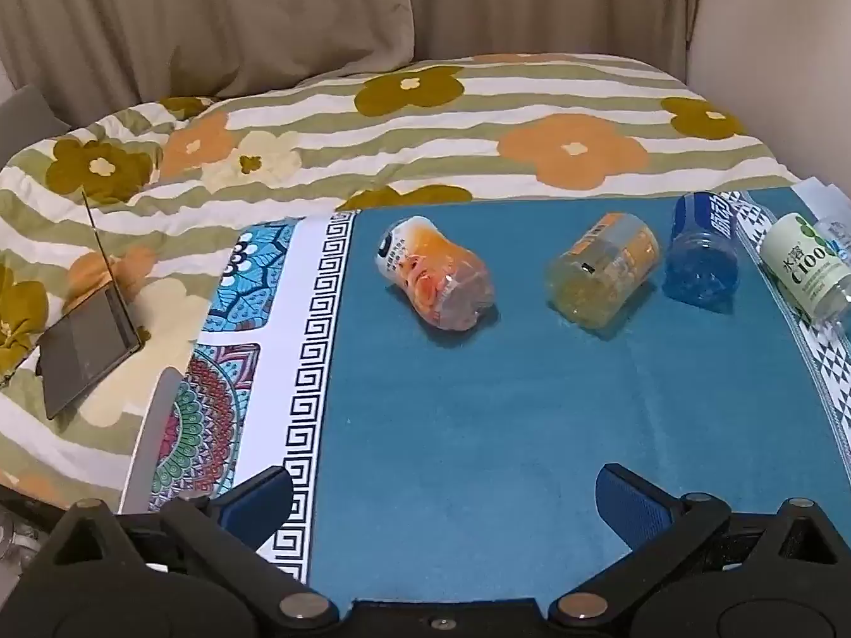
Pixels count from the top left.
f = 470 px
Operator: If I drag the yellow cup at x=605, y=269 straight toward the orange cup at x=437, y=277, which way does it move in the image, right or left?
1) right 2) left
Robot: 2
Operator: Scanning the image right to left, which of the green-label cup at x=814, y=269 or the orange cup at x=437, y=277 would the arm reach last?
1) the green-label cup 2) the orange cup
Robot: 2
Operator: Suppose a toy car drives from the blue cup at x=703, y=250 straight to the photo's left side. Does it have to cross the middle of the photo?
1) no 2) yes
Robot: 2
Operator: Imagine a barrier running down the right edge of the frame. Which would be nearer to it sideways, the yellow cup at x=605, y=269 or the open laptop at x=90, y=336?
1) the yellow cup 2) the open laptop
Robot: 1
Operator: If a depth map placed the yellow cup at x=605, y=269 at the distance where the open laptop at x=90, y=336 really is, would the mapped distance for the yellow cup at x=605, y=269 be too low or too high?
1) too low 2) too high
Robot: 2
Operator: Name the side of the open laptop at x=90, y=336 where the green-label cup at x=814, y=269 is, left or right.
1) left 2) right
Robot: 2
